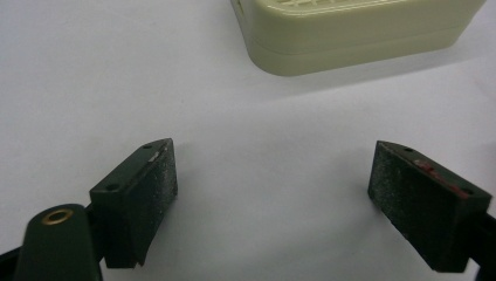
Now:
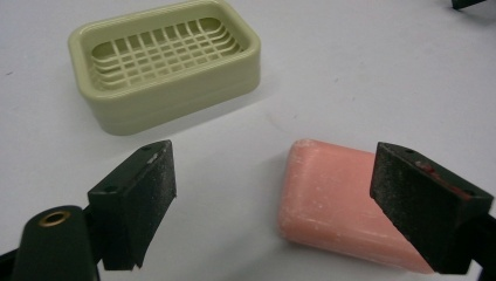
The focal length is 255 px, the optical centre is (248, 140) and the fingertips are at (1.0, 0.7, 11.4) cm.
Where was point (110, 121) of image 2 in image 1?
[277, 50]
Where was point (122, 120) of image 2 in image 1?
[291, 52]
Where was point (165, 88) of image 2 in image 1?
[364, 15]
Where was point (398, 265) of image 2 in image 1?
out of view
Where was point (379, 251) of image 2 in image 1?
out of view
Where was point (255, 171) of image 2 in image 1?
[470, 156]
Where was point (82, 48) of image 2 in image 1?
out of view
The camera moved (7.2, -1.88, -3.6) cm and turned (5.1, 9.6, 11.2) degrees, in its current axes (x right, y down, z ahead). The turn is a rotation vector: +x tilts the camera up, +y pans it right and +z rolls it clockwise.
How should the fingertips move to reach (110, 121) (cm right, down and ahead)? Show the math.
In image 1: (277, 50)
Lens distortion: small
Corrected for the turn = (277, 50) rotated by (-5.1, -9.6, -11.2) degrees = (219, 75)
Parallax in x = 219 - 110 = 109 px
Pixels from centre = 219 - 248 = -29 px
Depth = (focal length * move right - pixels from centre * move ahead) / parallax = (255 * 7.2 - (-29) * (-3.6)) / 109 = (1836 - 104.4) / 109 = 1731.6 / 109 = 15.9 cm
Right of the camera = (x - centre x) * depth / focal length = (110 - 248) * 15.9 / 255 = -8.6 cm
Down from the camera = (y - centre y) * depth / focal length = (121 - 140) * 15.9 / 255 = -1.2 cm
Offset = (right, down, depth) - fingertips = (-8.6, -1.2, 15.9) - (1.0, 0.7, 11.4) = (-9.6, -1.9, 4.5) cm
Between the fingers? no
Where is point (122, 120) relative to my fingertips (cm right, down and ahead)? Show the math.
In image 1: (291, 52)
Lens distortion: small
Corrected for the turn = (291, 52) rotated by (-5.1, -9.6, -11.2) degrees = (233, 75)
Parallax in x = 233 - 122 = 111 px
Pixels from centre = 233 - 248 = -15 px
Depth = (focal length * move right - pixels from centre * move ahead) / parallax = (255 * 7.2 - (-15) * (-3.6)) / 111 = (1836 - 54) / 111 = 1782 / 111 = 16.1 cm
Right of the camera = (x - centre x) * depth / focal length = (122 - 248) * 16.1 / 255 = -8.0 cm
Down from the camera = (y - centre y) * depth / focal length = (120 - 140) * 16.1 / 255 = -1.3 cm
Offset = (right, down, depth) - fingertips = (-8.0, -1.3, 16.1) - (1.0, 0.7, 11.4) = (-9.0, -2.0, 4.7) cm
Between the fingers? no
